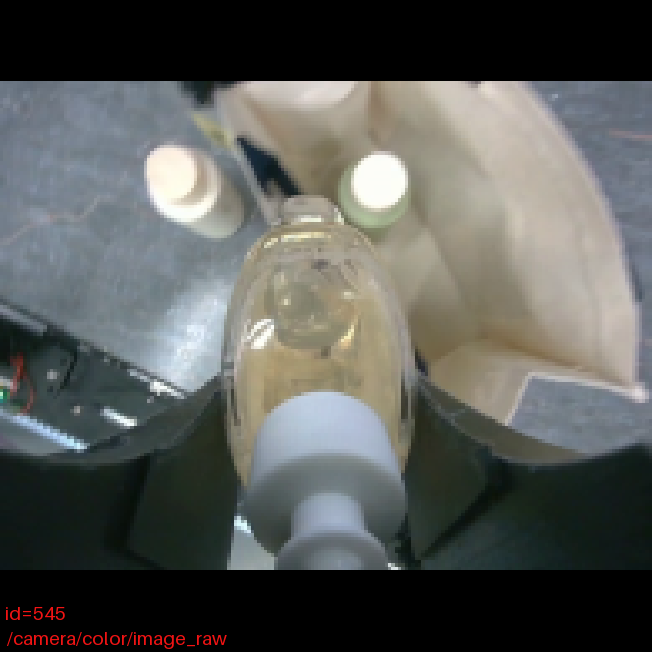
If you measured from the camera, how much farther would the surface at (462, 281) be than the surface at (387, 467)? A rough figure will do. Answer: approx. 412 mm
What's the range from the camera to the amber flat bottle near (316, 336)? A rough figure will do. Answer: approx. 112 mm
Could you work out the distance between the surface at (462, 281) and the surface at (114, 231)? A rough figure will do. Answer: approx. 440 mm
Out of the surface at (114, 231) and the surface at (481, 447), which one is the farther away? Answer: the surface at (114, 231)
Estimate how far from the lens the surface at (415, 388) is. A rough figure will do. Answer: approx. 111 mm
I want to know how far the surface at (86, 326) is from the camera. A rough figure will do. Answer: approx. 505 mm
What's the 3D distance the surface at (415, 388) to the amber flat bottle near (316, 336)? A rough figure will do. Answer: approx. 31 mm
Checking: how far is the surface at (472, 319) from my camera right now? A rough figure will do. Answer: approx. 507 mm
